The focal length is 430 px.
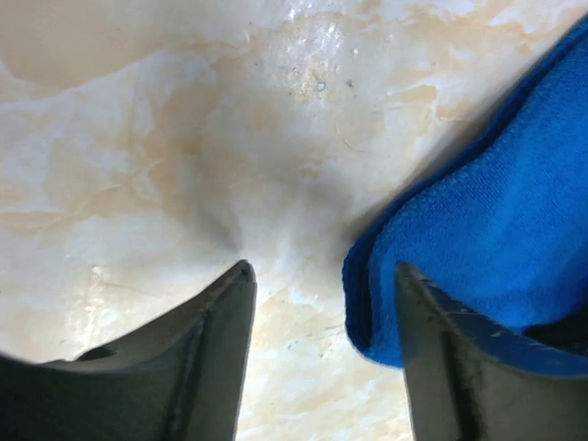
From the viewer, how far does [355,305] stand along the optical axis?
6.97 inches

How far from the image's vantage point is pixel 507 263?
0.638ft

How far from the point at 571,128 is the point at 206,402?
164 millimetres

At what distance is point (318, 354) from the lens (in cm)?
20.8

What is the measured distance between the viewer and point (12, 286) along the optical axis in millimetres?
136

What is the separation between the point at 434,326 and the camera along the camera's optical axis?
9.4 centimetres

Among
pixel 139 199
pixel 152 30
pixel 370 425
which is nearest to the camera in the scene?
pixel 152 30

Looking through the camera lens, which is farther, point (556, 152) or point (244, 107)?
point (556, 152)

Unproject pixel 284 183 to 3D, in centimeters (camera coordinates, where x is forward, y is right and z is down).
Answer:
(14.5, -0.3, -1.2)

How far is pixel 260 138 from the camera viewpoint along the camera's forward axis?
13.3cm

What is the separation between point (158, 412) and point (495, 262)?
0.552ft

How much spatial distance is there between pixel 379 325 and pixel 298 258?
50 mm

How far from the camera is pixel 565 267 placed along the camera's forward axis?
213mm

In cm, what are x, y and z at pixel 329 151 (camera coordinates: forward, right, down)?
(14.3, 1.2, -2.3)

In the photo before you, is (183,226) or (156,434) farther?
(183,226)

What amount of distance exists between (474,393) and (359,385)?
179 millimetres

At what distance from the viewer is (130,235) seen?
0.138 meters

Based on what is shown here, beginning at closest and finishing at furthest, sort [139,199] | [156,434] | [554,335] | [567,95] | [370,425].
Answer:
[156,434], [139,199], [567,95], [554,335], [370,425]

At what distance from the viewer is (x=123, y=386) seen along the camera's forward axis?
5.6 centimetres

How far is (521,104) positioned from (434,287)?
83mm

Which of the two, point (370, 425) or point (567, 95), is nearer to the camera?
point (567, 95)

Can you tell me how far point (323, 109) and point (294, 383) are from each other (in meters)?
0.141

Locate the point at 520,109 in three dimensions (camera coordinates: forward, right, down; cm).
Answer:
(15.1, 8.3, -4.0)
